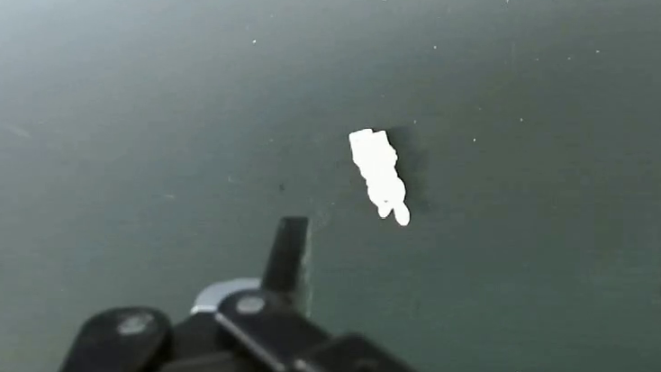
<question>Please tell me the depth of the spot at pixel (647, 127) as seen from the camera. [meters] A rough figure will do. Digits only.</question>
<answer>0.57</answer>
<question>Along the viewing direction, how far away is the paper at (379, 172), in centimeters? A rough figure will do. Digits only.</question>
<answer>62</answer>
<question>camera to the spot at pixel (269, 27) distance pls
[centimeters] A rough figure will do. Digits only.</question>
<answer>58</answer>
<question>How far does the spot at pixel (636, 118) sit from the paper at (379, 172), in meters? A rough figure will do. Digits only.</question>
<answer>0.24</answer>
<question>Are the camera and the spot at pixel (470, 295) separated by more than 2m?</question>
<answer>No</answer>
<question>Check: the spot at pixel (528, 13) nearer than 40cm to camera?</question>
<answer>No</answer>
